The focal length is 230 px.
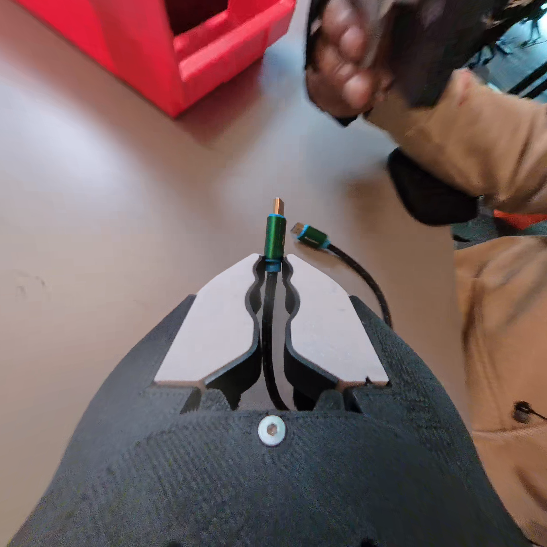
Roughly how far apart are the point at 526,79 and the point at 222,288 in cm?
367.4

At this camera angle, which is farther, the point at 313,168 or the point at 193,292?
the point at 313,168

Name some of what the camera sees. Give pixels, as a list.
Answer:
- red bin [177,44]
- braided black HDMI cable [267,319]

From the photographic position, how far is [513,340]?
251 mm

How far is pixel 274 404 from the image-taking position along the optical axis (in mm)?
172

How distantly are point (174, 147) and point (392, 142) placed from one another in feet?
1.016

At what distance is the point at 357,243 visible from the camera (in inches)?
10.61

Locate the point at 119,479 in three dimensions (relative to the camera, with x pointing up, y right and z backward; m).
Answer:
(-0.038, -0.029, -0.043)

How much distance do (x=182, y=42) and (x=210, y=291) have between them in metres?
0.316

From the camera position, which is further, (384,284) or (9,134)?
(384,284)

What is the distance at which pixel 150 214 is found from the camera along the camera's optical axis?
0.200m

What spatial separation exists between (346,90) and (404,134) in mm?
183

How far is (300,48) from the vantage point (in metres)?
0.331

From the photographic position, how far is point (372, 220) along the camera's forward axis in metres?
0.288

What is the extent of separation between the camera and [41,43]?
20.8 cm

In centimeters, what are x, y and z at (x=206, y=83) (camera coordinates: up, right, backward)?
(17.5, -6.1, -21.2)

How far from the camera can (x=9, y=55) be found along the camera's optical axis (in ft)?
0.644
